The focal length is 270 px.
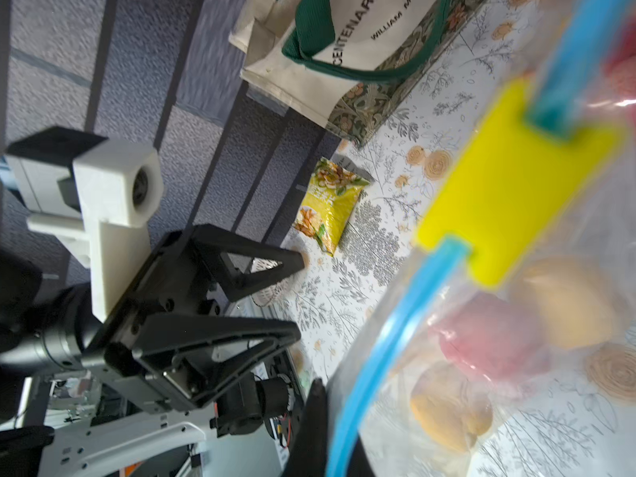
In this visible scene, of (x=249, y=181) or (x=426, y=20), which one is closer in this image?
(x=426, y=20)

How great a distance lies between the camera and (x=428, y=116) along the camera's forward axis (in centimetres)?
38.6

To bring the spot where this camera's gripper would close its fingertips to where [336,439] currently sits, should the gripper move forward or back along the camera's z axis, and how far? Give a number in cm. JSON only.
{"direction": "back", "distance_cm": 2.8}

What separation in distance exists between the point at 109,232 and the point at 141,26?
36.9cm

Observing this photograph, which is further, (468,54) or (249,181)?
(249,181)

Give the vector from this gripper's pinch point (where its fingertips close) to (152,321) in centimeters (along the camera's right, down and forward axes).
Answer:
(-8.8, -1.1, 4.5)

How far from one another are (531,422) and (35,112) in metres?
0.682

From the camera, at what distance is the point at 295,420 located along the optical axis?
0.478 metres

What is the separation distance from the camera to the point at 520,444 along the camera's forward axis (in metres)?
0.249

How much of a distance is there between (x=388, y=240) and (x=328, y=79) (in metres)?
0.230

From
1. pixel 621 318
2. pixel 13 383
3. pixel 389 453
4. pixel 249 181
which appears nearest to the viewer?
pixel 13 383

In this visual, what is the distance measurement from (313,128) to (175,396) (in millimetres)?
500

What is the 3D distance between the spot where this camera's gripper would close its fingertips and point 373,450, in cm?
35.1

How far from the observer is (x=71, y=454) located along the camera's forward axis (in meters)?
0.326

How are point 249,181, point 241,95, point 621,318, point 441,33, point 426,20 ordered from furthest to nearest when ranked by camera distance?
1. point 249,181
2. point 241,95
3. point 426,20
4. point 441,33
5. point 621,318

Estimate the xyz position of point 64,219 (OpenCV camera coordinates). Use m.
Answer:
(-0.121, -0.008, 0.130)

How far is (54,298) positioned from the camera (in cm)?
17.4

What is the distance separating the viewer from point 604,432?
0.211 m

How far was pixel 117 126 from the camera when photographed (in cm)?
41.8

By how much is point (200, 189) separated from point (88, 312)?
399mm

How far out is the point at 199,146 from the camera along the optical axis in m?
0.481

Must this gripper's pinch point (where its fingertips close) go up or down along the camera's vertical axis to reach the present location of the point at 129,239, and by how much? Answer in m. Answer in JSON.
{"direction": "up", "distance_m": 0.051}

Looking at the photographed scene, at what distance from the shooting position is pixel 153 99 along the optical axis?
41.5 cm

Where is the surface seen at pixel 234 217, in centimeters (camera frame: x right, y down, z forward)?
(-18.5, -4.4, 60.0)

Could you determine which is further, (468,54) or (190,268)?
(468,54)

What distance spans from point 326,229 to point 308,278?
11.8cm

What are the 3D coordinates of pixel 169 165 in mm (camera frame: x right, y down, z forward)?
(-264, -120, 481)
